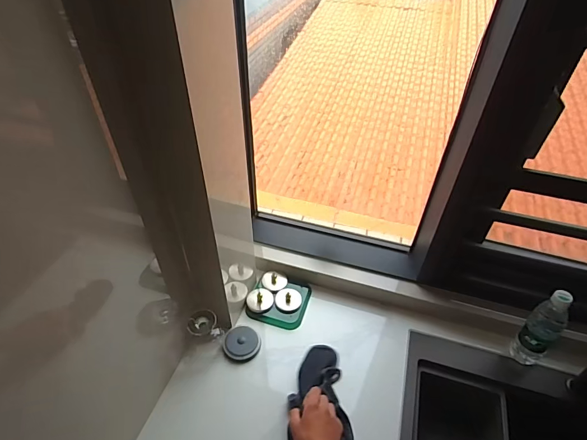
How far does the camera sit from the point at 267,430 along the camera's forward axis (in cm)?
74.7

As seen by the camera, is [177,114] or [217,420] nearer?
[177,114]

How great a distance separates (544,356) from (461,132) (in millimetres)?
561

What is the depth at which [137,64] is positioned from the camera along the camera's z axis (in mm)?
473

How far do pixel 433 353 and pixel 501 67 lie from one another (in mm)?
641

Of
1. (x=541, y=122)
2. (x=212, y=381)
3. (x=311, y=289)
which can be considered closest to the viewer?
(x=541, y=122)

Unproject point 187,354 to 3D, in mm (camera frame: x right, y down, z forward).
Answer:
(-245, 312, 861)

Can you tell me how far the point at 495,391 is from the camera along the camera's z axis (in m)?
0.829

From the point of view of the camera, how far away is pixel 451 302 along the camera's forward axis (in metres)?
0.918

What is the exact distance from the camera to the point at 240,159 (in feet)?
2.446

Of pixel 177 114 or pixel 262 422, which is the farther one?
pixel 262 422

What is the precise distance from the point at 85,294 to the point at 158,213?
0.460m

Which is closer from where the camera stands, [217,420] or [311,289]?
[217,420]

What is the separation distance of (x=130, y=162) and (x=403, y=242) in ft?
2.463

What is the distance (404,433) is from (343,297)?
33.9 cm

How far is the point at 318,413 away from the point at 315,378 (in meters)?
0.096

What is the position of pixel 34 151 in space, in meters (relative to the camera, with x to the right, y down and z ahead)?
(-0.722, -0.190, 1.032)

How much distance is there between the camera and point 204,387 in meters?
0.809

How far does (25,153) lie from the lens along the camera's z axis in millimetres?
1021

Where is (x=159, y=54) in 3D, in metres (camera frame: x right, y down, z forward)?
(-0.168, -0.209, 0.467)

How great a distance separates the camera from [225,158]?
2.370 feet

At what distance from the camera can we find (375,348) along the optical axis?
90.3cm

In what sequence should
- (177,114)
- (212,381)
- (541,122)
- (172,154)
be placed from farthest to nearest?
(212,381) > (541,122) > (172,154) > (177,114)
